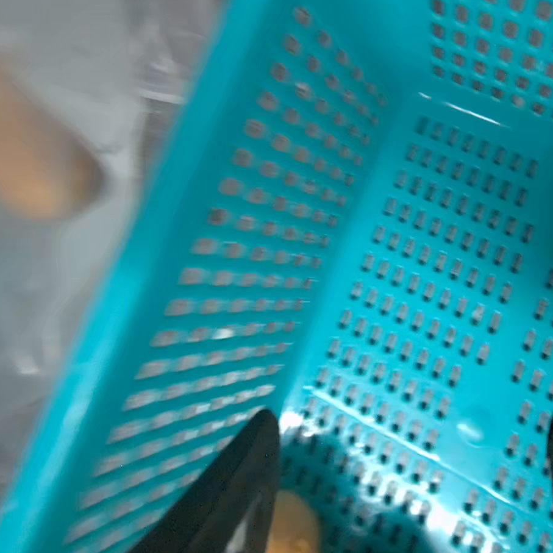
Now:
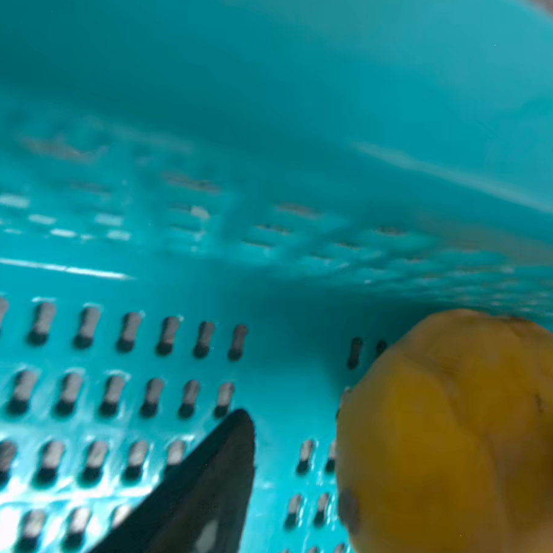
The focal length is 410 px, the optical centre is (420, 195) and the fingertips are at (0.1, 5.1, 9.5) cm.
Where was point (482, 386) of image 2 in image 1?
out of view
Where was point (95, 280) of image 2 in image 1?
[475, 123]
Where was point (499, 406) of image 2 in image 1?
out of view
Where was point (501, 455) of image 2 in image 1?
out of view
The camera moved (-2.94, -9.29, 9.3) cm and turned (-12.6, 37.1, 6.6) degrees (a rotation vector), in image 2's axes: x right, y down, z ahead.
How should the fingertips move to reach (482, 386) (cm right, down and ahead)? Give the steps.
In image 1: out of view, so can't triangulate
Depth by eye ≈ 9.6 cm
Right of the camera ≈ 1.4 cm
Down from the camera ≈ 4.2 cm
Offset = (right, down, depth) - fingertips = (1.4, 4.2, 9.6) - (0.1, 5.1, 9.5) = (1.3, -0.9, 0.1) cm
Between the fingers? yes
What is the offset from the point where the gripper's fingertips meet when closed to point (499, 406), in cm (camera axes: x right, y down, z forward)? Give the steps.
In image 1: out of view, so can't triangulate
Depth by eye ≈ 9.4 cm
Right of the camera ≈ 1.8 cm
Down from the camera ≈ 4.5 cm
Offset = (right, down, depth) - fingertips = (1.8, 4.5, 9.4) - (0.1, 5.1, 9.5) = (1.7, -0.6, -0.1) cm
Between the fingers? yes
